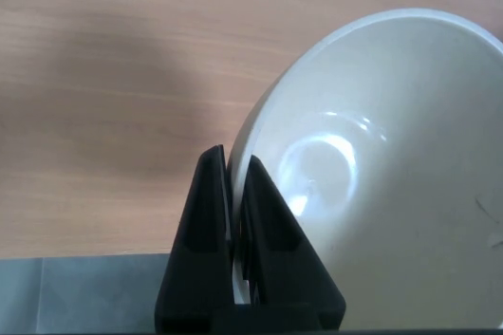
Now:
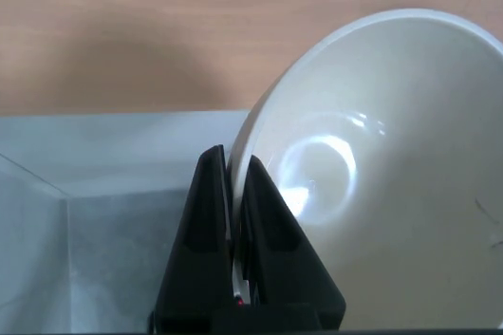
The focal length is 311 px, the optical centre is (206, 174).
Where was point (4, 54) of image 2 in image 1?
out of view
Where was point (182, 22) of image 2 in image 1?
[161, 158]
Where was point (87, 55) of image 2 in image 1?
[60, 192]
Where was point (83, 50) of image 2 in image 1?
[56, 187]
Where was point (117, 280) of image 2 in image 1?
out of view
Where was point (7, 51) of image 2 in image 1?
out of view
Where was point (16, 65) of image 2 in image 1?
out of view
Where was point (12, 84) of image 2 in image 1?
out of view
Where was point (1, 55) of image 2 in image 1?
out of view
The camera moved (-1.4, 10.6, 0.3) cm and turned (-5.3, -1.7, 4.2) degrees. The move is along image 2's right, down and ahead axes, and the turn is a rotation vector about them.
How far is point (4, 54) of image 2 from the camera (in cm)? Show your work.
In image 1: out of view, so can't triangulate
Estimated depth ≈ 26.2 cm
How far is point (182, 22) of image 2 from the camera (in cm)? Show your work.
In image 1: (161, 158)
Lens distortion: small
Without the rotation = (161, 158) rotated by (5.3, 1.7, -4.2) degrees = (168, 132)
Shift in y = 132 - 22 = 110 px
Pixels from centre = 132 - 174 = -42 px
Depth = (focal length × move down - pixels from centre × move ahead) / shift = (311 × 10.6 - (-42) × 0.3) / 110 = (3296.6 - (-12.6)) / 110 = 3309.2 / 110 = 30.1 cm
